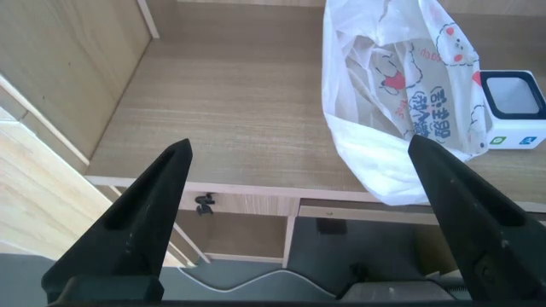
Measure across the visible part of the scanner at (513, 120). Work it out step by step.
Physical span ≈ 12.5 cm
Edges: (512, 70), (514, 148)
Span in pixels = √((514 − 512)² + (148 − 70)²) = 78 px
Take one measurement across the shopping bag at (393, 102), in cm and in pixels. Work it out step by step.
Physical span ≈ 22.6 cm
Edges: (322, 102), (485, 102)
Span in pixels = 485 − 322 = 163 px
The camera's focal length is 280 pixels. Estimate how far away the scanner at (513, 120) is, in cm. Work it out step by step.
Distance from the camera = focal length × physical span / span in pixels = 280 × 12.5 / 78 = 44.9 cm
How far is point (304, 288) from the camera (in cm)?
98.5
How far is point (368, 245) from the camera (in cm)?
106.9
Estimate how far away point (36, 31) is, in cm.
32.0
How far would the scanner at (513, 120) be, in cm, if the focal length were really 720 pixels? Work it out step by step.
Distance from the camera = focal length × physical span / span in pixels = 720 × 12.5 / 78 = 115.4 cm
